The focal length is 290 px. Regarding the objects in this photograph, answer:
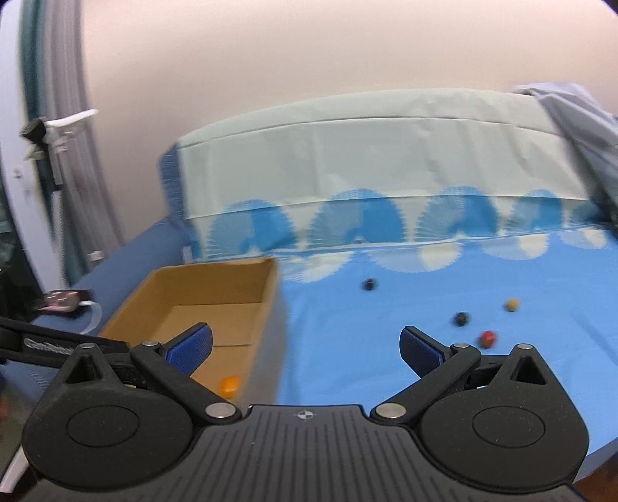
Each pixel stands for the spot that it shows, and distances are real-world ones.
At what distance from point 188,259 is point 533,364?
2.719ft

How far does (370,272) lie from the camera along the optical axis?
67.5 centimetres

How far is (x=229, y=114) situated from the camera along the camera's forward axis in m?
0.85

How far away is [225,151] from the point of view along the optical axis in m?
0.75

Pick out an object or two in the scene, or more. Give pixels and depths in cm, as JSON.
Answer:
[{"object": "red fruit", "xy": [487, 338], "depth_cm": 40.3}]

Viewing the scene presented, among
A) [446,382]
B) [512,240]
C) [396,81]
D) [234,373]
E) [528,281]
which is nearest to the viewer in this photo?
[446,382]

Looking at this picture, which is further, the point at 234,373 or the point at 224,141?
the point at 224,141

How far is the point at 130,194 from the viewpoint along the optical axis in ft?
3.32

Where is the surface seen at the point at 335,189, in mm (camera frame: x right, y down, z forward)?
(76, -182, 745)

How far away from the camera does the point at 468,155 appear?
67.2 centimetres

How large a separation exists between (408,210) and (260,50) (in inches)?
26.93

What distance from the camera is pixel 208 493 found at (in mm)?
33

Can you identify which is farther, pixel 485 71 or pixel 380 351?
pixel 485 71

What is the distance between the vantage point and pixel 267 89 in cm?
80.4

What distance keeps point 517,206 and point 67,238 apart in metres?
1.47

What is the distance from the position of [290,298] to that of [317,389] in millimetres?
261

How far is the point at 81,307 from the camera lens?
0.40 m

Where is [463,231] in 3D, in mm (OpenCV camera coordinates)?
(442, -76, 732)
